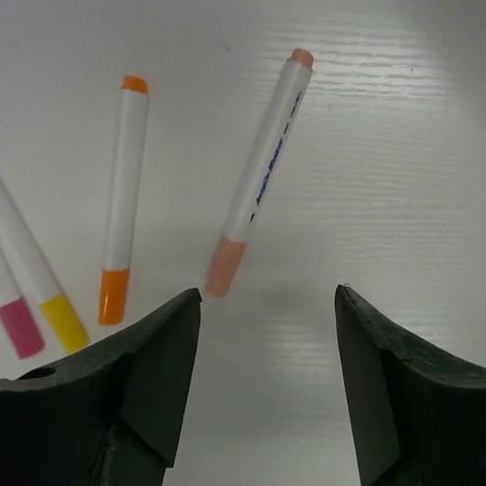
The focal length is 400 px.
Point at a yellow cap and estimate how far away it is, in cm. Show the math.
Position in the image: (58, 309)
Edges: (54, 330), (77, 316)
Span in the image = √((77 − 54)² + (330 − 316)²) = 27 px
Actual span ≈ 1.4 cm
Depth = focal length × actual span ÷ span in the image = 400 × 1.4 ÷ 27 = 20.7 cm
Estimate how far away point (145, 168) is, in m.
0.19
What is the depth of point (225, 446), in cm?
22.2
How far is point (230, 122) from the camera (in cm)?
18.9
